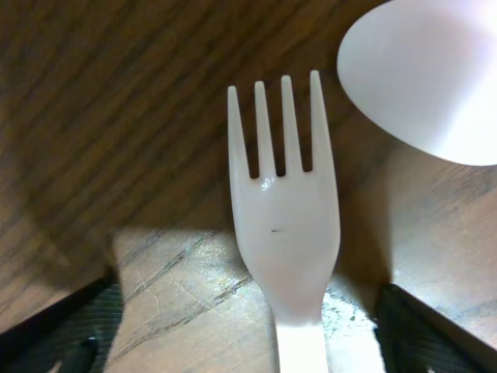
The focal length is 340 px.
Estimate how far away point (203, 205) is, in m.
0.09
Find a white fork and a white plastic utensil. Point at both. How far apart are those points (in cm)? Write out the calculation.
White fork: at (284, 206), depth ≈ 8.5 cm
White plastic utensil: at (459, 67), depth ≈ 7.2 cm
Gap across the image ≈ 4.7 cm
Depth gap = 8.5 - 7.2 = 1.3 cm
Total distance = √(gap across the image² + depth gap²) = √(4.7² + 1.3²) = 4.9 cm
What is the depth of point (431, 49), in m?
0.07
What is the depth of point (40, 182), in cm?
8.5
